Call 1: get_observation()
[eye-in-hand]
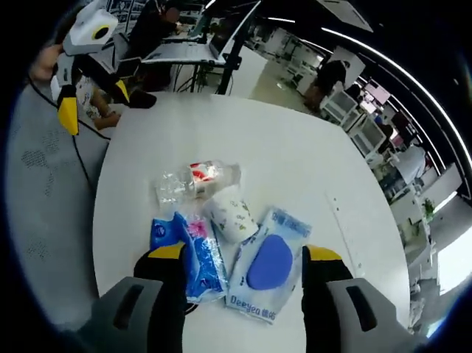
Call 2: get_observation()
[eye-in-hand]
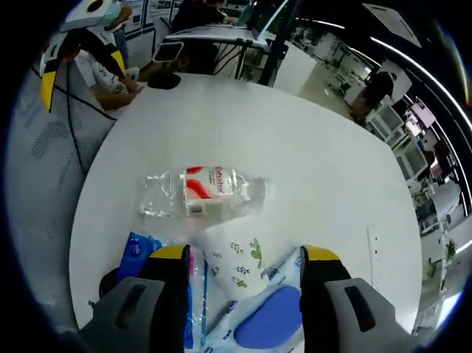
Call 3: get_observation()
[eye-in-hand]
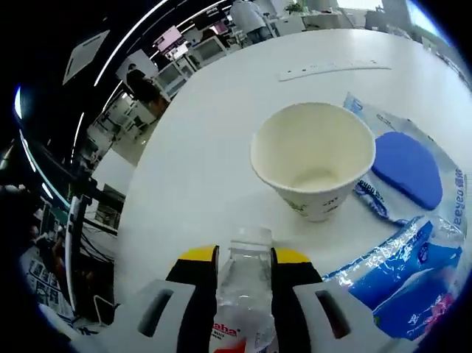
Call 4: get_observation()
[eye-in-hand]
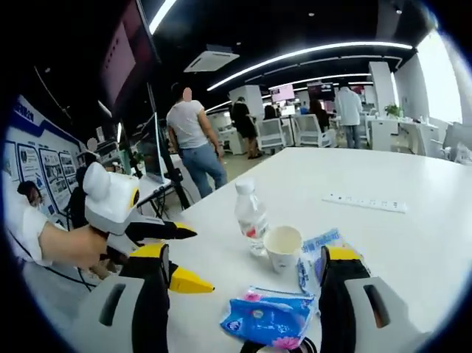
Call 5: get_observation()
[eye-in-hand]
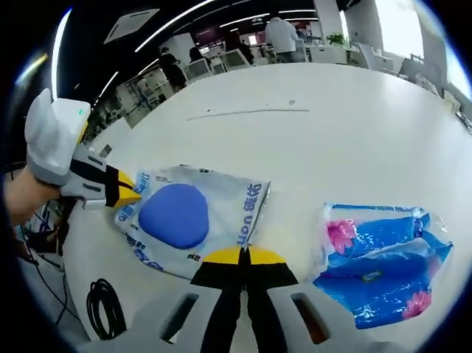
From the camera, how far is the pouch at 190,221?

Relative to the camera, the pouch at 190,221 sits at a depth of 5.7 in.

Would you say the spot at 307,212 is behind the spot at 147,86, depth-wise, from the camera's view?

No

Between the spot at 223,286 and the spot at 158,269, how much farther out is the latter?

Behind the spot at 223,286, at a greater camera distance, sits the spot at 158,269, by 2.5 in.

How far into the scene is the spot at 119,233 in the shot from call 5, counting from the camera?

The distance from the camera to the spot at 119,233 in the shot from call 5 is 6.9 in.

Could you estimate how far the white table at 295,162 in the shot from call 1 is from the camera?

Relative to the camera, the white table at 295,162 in the shot from call 1 sits at a depth of 17.6 in.

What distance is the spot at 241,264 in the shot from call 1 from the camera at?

In camera coordinates, the spot at 241,264 in the shot from call 1 has a depth of 9.3 in.

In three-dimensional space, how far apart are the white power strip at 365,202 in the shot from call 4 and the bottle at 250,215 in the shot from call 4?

The real-world distance between the white power strip at 365,202 in the shot from call 4 and the bottle at 250,215 in the shot from call 4 is approximately 14.4 in.

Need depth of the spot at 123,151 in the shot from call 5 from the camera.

In camera coordinates, the spot at 123,151 in the shot from call 5 has a depth of 16.0 in.

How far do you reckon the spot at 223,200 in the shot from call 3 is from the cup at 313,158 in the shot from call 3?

Measured point to point, the spot at 223,200 in the shot from call 3 and the cup at 313,158 in the shot from call 3 are 4.5 in apart.

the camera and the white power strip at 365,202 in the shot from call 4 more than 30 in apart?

No

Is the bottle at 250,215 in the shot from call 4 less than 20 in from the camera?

Yes

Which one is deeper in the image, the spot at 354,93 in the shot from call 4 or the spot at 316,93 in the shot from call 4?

When the spot at 316,93 in the shot from call 4 and the spot at 354,93 in the shot from call 4 are compared by camera distance, the farther is the spot at 316,93 in the shot from call 4.

